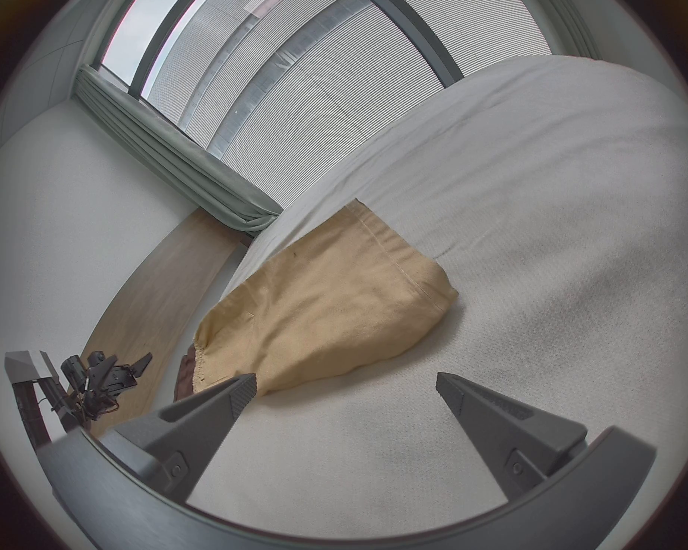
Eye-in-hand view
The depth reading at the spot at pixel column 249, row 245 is 123.6 centimetres.
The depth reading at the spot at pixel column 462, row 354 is 10.1 centimetres.
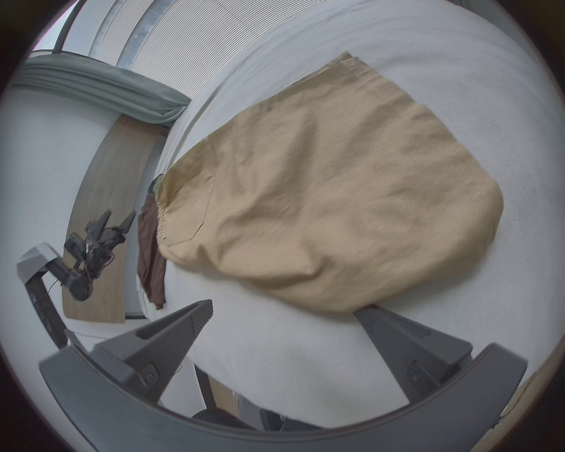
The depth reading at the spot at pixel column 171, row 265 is 33.2 centimetres.
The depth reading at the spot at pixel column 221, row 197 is 17.8 centimetres.
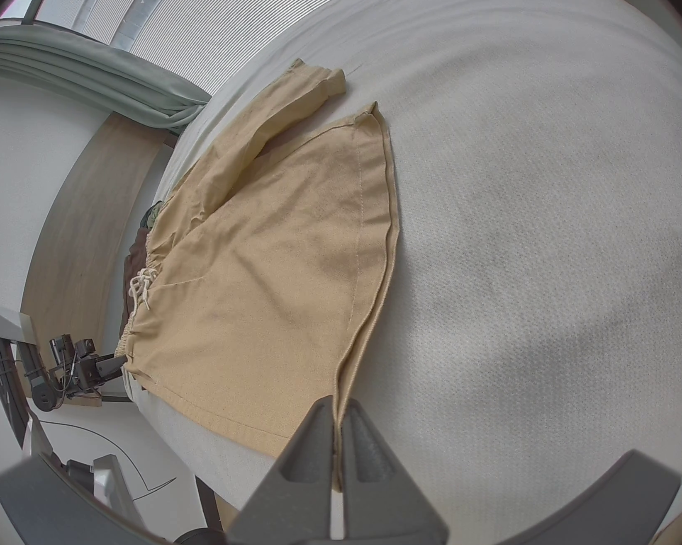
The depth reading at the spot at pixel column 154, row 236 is 32.9 centimetres.
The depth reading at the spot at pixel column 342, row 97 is 18.4 centimetres.
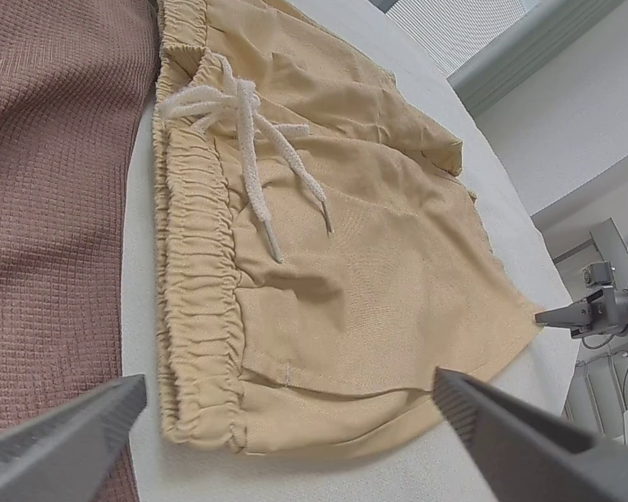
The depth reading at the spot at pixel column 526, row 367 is 39.1 centimetres.
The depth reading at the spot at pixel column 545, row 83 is 164.0 centimetres.
